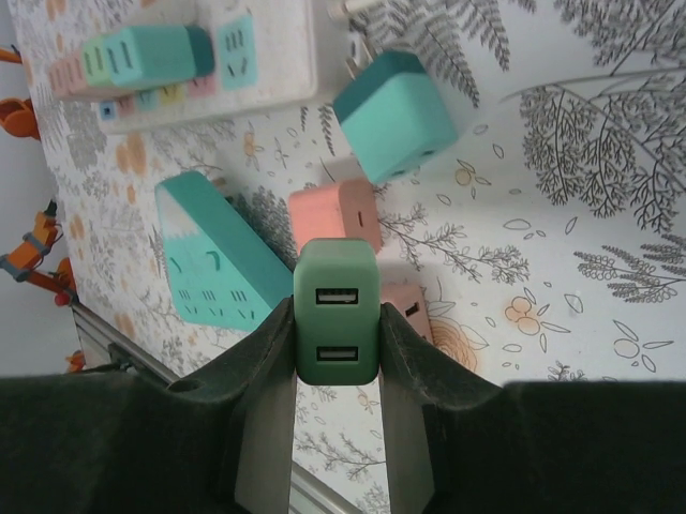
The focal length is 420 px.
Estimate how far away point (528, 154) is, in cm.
16.8
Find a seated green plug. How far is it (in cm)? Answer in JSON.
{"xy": [97, 59], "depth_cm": 24.9}
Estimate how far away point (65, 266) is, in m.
0.771
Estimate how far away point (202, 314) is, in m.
0.336
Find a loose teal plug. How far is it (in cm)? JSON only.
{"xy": [402, 117], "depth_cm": 17.3}
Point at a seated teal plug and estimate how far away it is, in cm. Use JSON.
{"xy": [149, 54], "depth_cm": 21.8}
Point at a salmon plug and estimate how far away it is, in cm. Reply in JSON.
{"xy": [334, 215], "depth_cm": 21.2}
